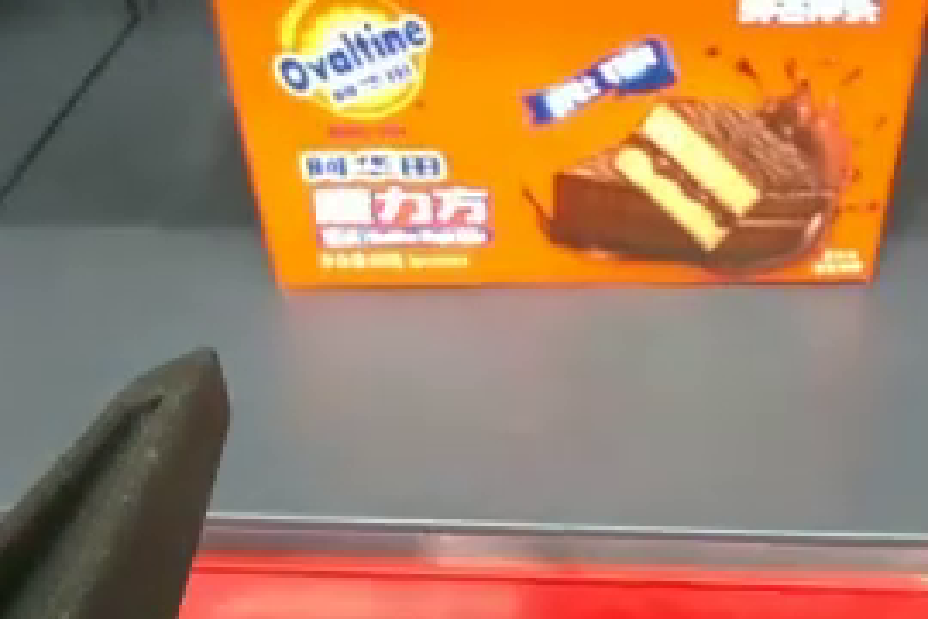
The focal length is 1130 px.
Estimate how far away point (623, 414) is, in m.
0.292
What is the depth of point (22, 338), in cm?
31.5
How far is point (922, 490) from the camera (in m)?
0.273
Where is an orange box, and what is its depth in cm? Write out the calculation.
Position in the image: (572, 84)
Edge pixels: (236, 87), (913, 83)
Span in the image = √((913 − 236)² + (87 − 83)²) = 677 px
Real span ≈ 17.4 cm
Distance from the camera = focal length × real span / span in the image = 1130 × 17.4 / 677 = 29.0 cm
